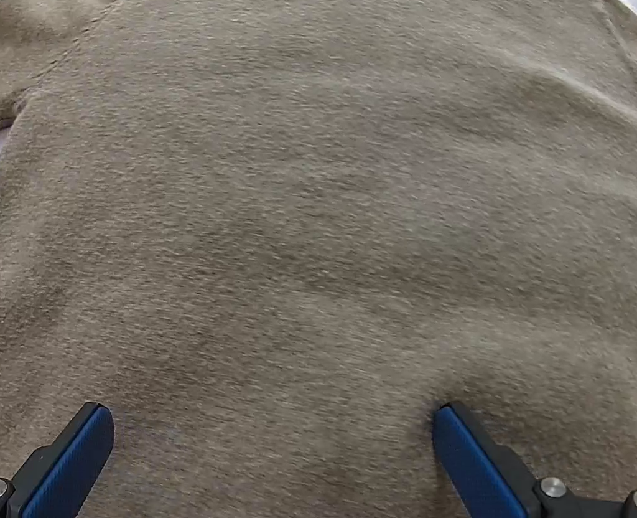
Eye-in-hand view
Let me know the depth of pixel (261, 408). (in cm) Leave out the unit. 11.6
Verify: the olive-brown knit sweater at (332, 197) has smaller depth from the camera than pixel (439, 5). Yep
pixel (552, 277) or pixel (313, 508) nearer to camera pixel (313, 508)
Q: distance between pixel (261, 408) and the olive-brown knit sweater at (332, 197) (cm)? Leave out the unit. 7.8
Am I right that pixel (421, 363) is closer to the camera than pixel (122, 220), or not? Yep
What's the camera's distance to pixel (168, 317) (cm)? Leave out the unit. 12.7
